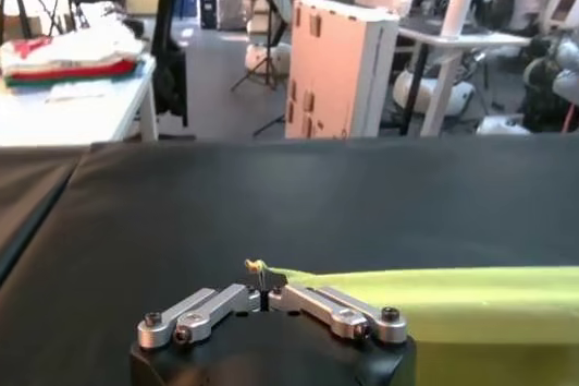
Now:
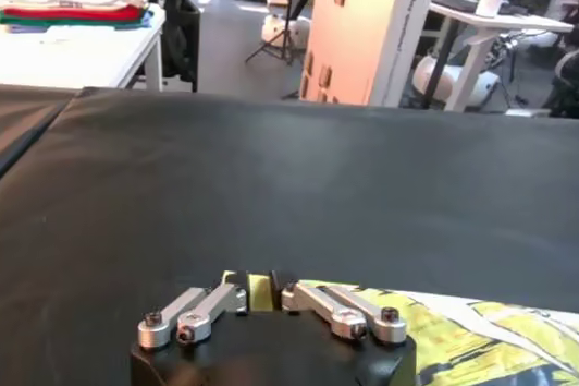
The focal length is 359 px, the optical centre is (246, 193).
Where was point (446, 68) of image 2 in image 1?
[423, 81]
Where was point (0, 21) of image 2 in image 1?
[7, 85]
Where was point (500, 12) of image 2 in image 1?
[463, 32]
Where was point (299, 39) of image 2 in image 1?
[281, 65]
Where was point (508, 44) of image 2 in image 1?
[477, 57]
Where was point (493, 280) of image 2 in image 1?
hidden
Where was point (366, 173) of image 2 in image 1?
[349, 202]
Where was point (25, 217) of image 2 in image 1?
[61, 268]
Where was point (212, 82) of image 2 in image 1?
[202, 114]
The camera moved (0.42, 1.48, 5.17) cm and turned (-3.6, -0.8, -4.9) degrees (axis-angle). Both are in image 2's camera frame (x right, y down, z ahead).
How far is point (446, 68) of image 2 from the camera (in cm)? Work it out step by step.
Same point in image 1: (423, 81)
Lens distortion: small
Without the rotation = (423, 81) rotated by (3.6, 0.8, 4.9) degrees = (443, 71)
Shift in x = 443 − 446 = -3 px, too small to triangulate
Estimated depth ≈ 255.4 cm
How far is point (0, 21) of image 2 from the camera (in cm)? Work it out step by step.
Same point in image 1: (7, 85)
Lens distortion: small
Without the rotation = (7, 85) rotated by (3.6, 0.8, 4.9) degrees = (20, 41)
Shift in x = 20 − 0 = 20 px
Pixels from centre = 20 − 246 = -226 px
Depth = (focal length × move right − pixels from centre × move ahead) ÷ shift = (359 × 0.42 − (-226) × 5.17) ÷ 20 = (150.78 − (-1168.42)) ÷ 20 = 1319.2 ÷ 20 = 66.0 cm
